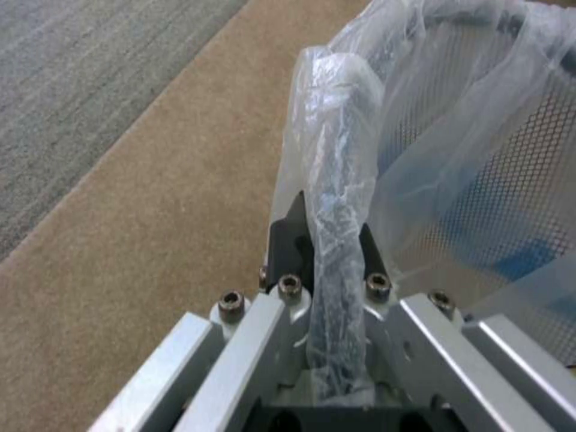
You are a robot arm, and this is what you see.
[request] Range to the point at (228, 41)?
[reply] The camera is 61.9 cm from the point at (228, 41).
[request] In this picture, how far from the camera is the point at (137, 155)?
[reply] About 45.4 cm from the camera.
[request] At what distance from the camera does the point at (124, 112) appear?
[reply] Maybe 49.4 cm.
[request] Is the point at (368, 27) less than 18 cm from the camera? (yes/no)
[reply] yes
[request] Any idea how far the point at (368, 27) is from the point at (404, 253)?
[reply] 13.7 cm or so.
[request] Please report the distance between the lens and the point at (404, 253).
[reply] 22.6 cm or so.
